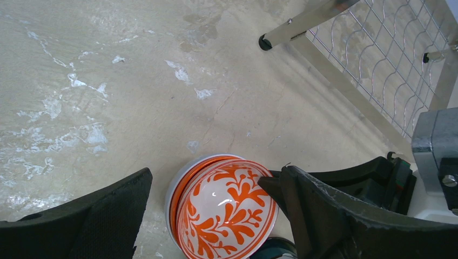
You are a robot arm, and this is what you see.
The gap between the jaw tips and the bowl seen at column 228, row 211 is about 14.3 centimeters.
